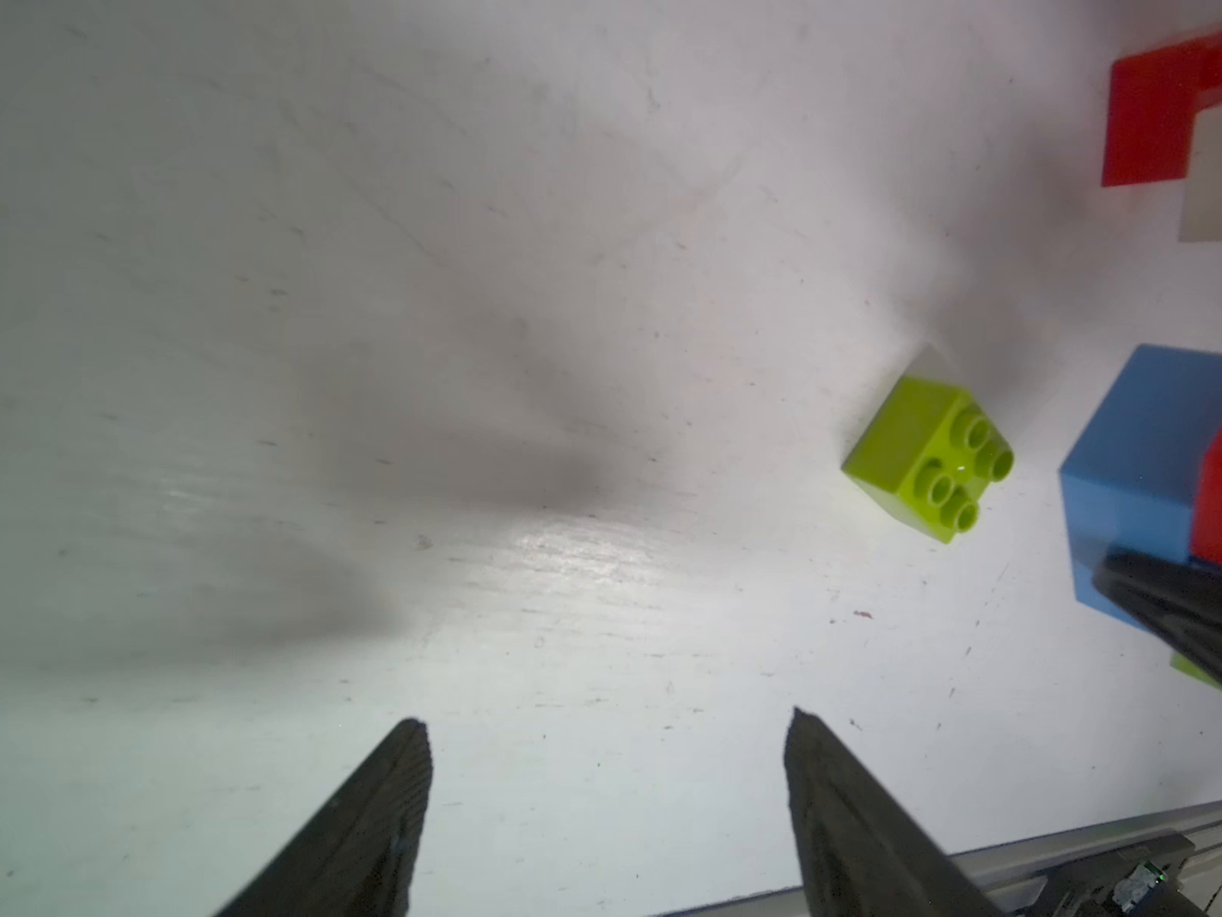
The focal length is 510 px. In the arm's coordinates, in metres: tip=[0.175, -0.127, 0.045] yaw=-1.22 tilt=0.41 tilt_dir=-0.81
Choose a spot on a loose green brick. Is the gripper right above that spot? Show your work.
Loose green brick: pixel (925, 460)
Going straight down, the gripper lands at: (555, 620)
Error right in the image ≈ 0.097 m
Error up in the image ≈ 0.034 m
Image right, in the arm's axes = (cos(yaw), sin(yaw)) = (cos(-1.22), sin(-1.22)) = (0.344, -0.939)
Image up, in the arm's axes = (-sin(yaw), cos(yaw)) = (0.939, 0.344)
Move = error right · image right + error up · image up = 0.097 · (0.344, -0.939) + 0.034 · (0.939, 0.344) = (0.065, -0.079) m
Target = tip + move = (0.175, -0.127) + (0.065, -0.079) = (0.240, -0.206) m
Length of the move = √(0.065² + (-0.079)²) = 0.102 m
Lined up (within 0.02 m)? 0.102 ≥ 0.02, so no
